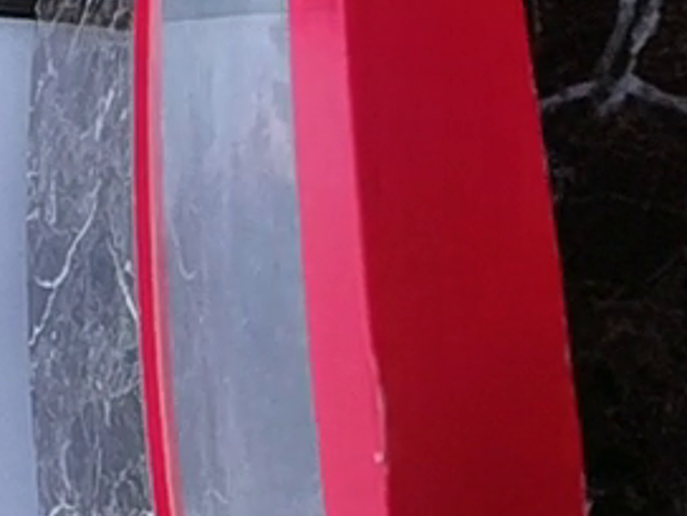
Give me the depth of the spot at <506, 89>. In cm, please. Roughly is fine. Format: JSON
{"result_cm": 8}
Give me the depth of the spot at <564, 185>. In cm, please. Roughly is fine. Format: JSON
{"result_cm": 19}
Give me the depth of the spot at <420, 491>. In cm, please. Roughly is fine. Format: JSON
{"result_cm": 7}
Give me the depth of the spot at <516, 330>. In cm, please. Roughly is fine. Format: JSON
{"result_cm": 8}
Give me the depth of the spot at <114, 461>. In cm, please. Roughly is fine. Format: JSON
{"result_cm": 51}
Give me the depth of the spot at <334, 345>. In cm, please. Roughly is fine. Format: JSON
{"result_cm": 8}
